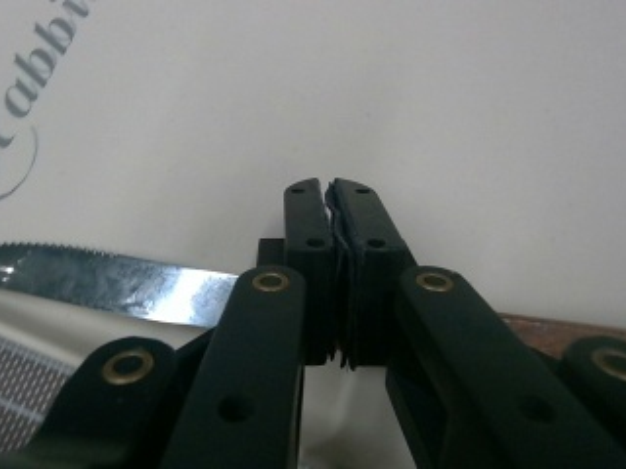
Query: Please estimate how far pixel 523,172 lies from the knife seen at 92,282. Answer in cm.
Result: 11.8cm
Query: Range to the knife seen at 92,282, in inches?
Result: 4.3in
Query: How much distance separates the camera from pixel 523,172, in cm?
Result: 11.5cm
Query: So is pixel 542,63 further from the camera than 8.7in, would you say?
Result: Nope
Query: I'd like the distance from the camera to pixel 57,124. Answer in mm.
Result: 129mm
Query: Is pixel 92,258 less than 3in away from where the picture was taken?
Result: Nope
